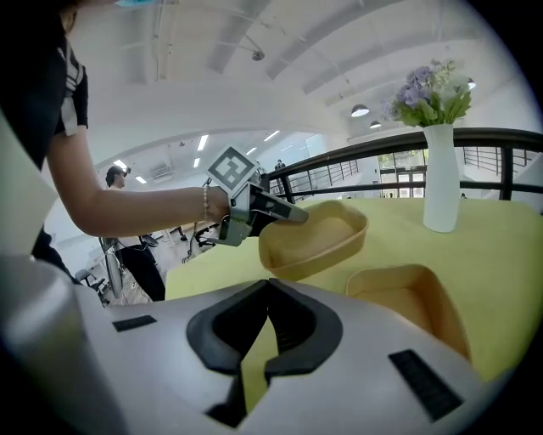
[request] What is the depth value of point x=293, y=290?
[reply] 8.2 cm
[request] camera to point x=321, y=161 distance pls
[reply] 74.6 cm
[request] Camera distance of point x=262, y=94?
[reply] 256.2 cm
